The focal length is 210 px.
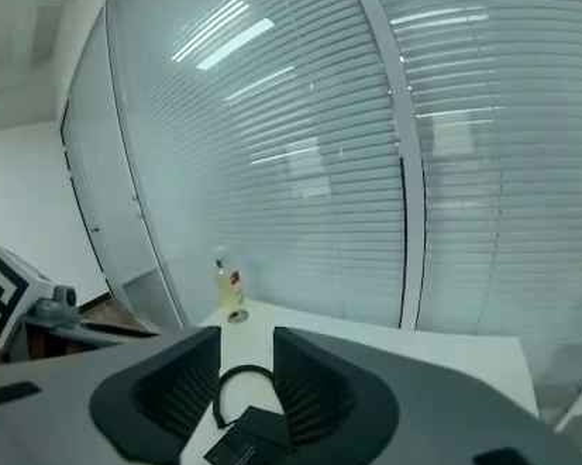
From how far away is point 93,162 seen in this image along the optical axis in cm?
111.3

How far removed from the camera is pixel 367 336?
467mm

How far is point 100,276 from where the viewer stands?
2098 millimetres

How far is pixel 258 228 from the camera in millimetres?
615

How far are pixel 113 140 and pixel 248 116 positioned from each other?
3.129ft

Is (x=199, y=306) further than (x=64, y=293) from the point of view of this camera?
Yes

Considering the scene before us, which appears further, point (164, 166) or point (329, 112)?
point (164, 166)

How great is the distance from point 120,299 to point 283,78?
2714 millimetres

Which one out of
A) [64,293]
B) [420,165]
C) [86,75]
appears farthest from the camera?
[86,75]

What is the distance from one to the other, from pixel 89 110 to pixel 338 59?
1658mm

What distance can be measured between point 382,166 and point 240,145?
0.362m

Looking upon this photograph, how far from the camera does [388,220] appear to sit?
0.450m

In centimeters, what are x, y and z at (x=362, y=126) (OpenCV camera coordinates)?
(15.0, -21.2, 40.3)

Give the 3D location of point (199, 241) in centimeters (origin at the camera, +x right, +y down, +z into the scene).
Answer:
(-34.9, 3.7, 76.5)

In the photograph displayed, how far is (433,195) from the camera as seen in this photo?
15.11 inches

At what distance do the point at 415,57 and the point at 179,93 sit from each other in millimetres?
669

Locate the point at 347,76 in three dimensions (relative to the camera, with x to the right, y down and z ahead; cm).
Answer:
(12.4, -31.1, 37.5)

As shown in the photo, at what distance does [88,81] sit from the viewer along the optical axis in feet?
2.805

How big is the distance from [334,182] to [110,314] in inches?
106.20

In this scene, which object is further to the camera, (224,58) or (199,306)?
(199,306)

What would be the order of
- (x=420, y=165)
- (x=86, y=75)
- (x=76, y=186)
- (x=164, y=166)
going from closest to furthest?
(x=420, y=165), (x=164, y=166), (x=86, y=75), (x=76, y=186)

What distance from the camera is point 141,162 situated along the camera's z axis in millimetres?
791

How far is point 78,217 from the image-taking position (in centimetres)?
188.2
